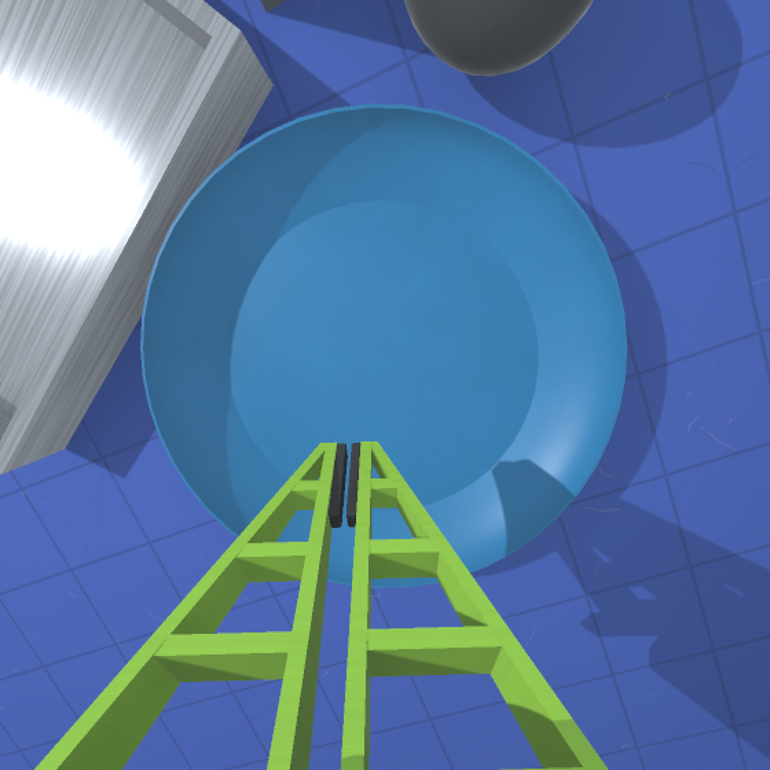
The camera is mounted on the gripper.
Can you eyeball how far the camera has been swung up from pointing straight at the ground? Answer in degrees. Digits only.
12

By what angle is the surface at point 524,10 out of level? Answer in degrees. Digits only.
63

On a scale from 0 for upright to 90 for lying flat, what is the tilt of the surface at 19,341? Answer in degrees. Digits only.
90

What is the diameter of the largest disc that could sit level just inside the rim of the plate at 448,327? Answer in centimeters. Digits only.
16.3

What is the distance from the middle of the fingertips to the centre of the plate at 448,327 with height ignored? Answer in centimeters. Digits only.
1.5

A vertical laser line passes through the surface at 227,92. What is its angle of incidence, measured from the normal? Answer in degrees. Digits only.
90

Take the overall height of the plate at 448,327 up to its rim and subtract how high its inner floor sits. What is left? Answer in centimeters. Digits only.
2.0

